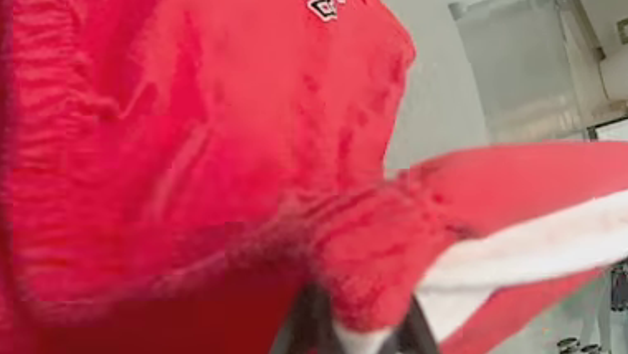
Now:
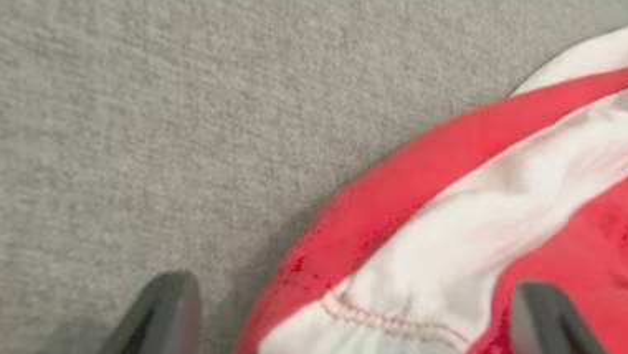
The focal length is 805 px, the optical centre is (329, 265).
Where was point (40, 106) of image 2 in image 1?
out of view
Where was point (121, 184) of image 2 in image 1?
out of view
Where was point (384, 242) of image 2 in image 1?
out of view
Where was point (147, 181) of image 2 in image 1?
out of view
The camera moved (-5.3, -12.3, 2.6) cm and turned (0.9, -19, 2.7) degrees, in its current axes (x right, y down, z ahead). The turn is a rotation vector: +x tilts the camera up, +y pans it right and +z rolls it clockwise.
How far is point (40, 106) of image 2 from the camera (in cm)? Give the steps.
In image 1: out of view, so can't triangulate
Estimated depth ≈ 10.6 cm
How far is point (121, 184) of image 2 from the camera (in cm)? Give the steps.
In image 1: out of view, so can't triangulate
Estimated depth ≈ 11.2 cm
